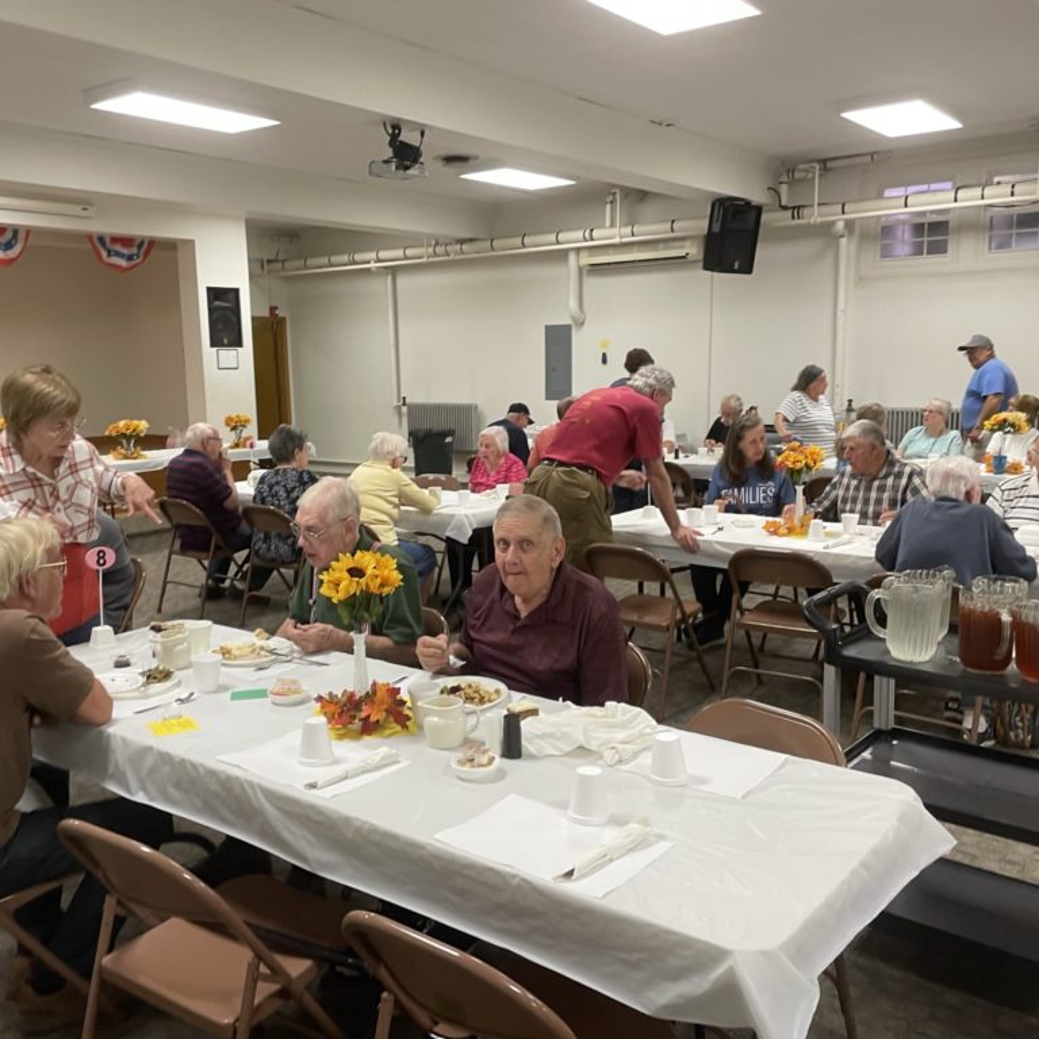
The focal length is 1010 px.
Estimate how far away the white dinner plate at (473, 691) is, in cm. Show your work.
Edges: (440, 686), (508, 700)
Real size ≈ 18.0 cm
Size in pixels = √((508 − 440)² + (700 − 686)²) = 69 px
Depth = focal length × real size / size in pixels = 1010 × 18.0 / 69 = 263.5 cm
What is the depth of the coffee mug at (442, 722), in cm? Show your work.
Edges: (418, 720), (476, 720)
Real size ≈ 13.1 cm
Size in pixels = 476 − 418 = 58 px
Depth = focal length × real size / size in pixels = 1010 × 13.1 / 58 = 228.1 cm
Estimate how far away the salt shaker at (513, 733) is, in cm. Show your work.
Edges: (513, 712), (511, 760)
Real size ≈ 10.7 cm
Size in pixels = √((513 − 511)² + (760 − 712)²) = 48 px
Depth = focal length × real size / size in pixels = 1010 × 10.7 / 48 = 225.1 cm
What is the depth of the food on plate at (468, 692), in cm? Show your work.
Edges: (440, 688), (504, 697)
Real size ≈ 16.3 cm
Size in pixels = √((504 − 440)² + (697 − 688)²) = 65 px
Depth = focal length × real size / size in pixels = 1010 × 16.3 / 65 = 253.3 cm
